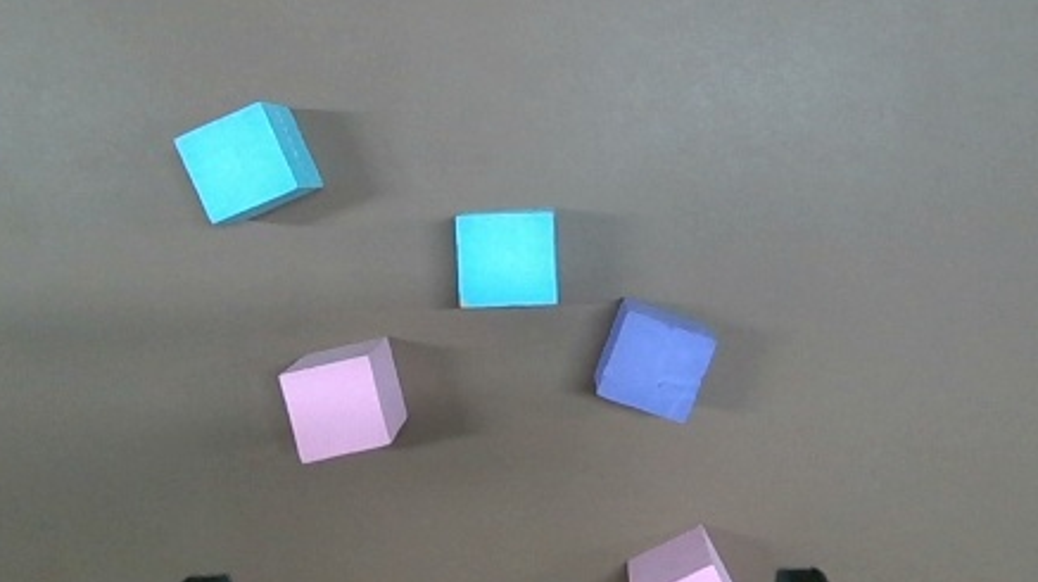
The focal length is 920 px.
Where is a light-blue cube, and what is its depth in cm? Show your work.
Position in the image: (248, 162)
Edge pixels: (195, 185), (302, 139)
Span in the image = √((302 - 195)² + (185 - 139)²) = 116 px
True span ≈ 7.2 cm
Distance = focal length × true span / span in the image = 920 × 7.2 / 116 = 57.1 cm
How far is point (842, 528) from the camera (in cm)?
64.1
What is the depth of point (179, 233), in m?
0.634
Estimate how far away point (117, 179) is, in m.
0.632
